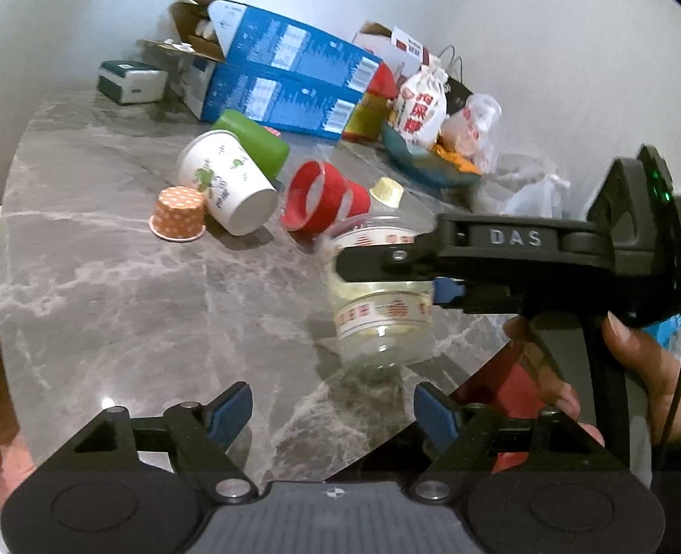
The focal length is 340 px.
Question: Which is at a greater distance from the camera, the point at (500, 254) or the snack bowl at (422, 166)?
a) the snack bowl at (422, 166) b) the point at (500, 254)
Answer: a)

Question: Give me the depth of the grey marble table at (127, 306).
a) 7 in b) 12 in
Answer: a)

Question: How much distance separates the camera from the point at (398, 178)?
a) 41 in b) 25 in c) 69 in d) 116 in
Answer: b)

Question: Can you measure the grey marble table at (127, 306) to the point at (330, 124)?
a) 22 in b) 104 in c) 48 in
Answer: a)

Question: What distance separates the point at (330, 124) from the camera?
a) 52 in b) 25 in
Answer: b)

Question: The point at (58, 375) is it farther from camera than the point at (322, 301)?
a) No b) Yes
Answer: a)

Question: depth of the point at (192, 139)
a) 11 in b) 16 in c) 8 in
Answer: b)

